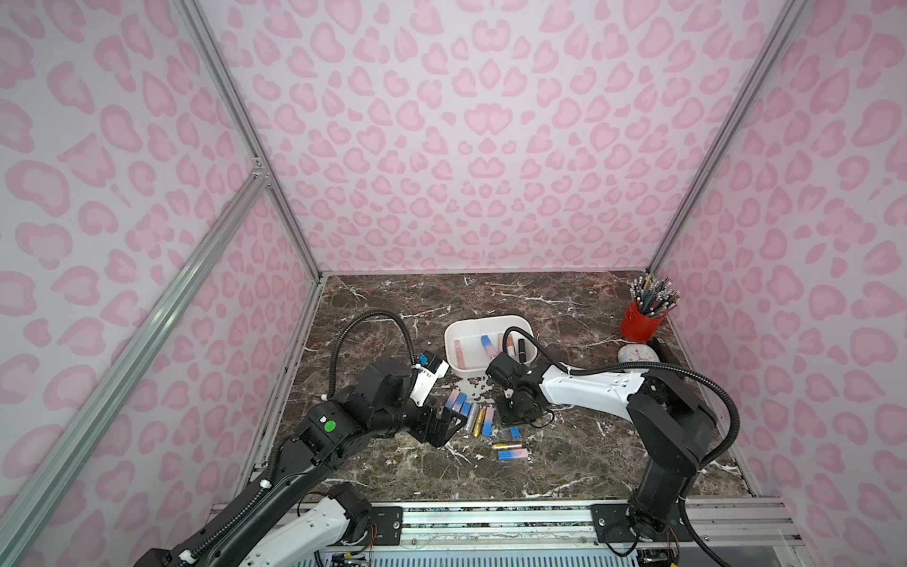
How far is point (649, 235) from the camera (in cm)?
117.0
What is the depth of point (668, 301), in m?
0.913
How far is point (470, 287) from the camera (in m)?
1.200
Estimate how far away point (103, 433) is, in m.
0.514
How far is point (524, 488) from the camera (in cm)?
80.3
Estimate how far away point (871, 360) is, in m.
0.618
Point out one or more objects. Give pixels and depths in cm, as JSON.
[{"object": "bundle of pencils", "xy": [657, 296], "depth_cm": 92.2}, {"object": "aluminium base rail", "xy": [727, 525], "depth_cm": 76.3}]
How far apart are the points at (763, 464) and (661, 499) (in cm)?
44.1
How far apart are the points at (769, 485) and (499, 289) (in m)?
0.838
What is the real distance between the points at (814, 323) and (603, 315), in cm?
48.7
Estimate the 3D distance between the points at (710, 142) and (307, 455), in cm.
115.1
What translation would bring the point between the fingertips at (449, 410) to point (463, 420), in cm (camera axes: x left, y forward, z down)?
-2.7, -4.4, 0.4
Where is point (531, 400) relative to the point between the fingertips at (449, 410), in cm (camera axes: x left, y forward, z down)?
-15.4, -4.3, -3.3
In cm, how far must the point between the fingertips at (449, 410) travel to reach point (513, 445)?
24.2
